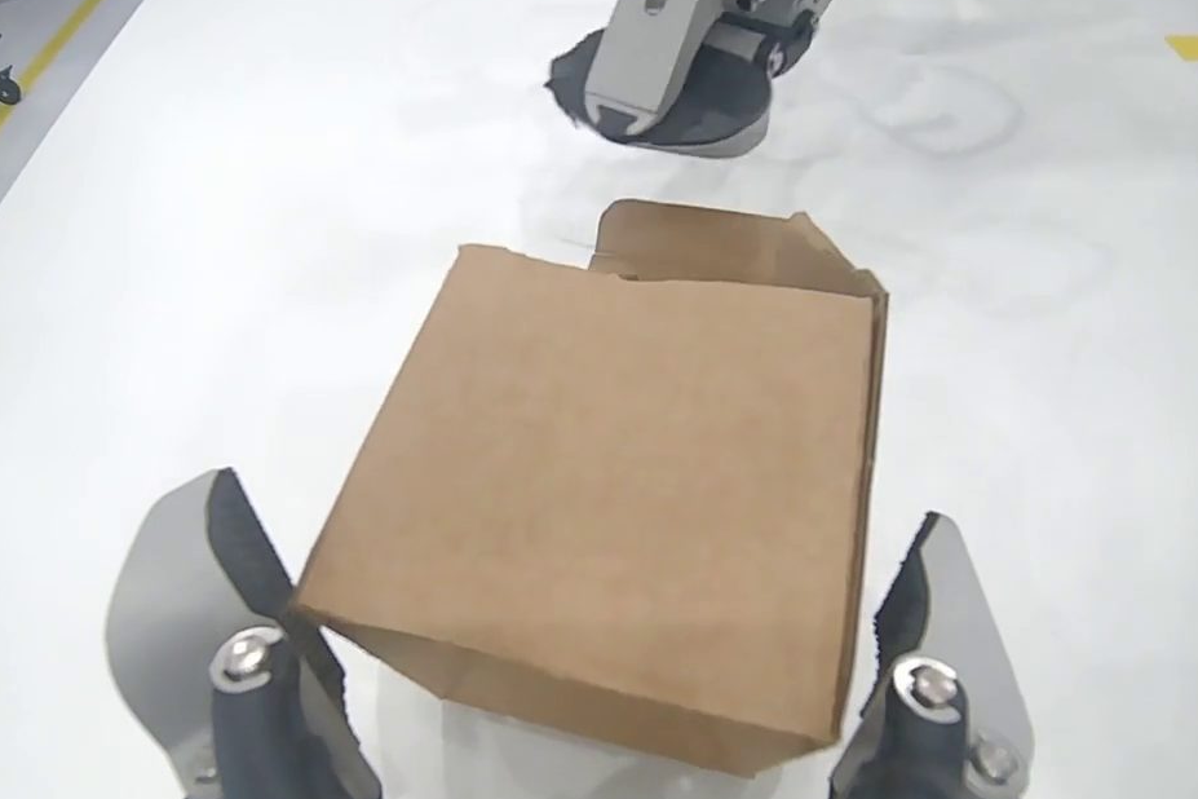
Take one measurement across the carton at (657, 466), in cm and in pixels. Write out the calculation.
Physical span ≈ 8.0 cm
Edges: (386, 397), (866, 520)
Span in the image = √((866 - 386)² + (520 - 397)²) = 496 px
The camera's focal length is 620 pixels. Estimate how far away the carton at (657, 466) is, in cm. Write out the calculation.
Distance from the camera = focal length · physical span / span in the image = 620 · 8.0 / 496 = 10.0 cm
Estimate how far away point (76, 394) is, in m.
0.23
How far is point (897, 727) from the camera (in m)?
0.08
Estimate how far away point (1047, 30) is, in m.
0.29
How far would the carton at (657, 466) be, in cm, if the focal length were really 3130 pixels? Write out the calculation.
Distance from the camera = focal length · physical span / span in the image = 3130 · 8.0 / 496 = 50.5 cm
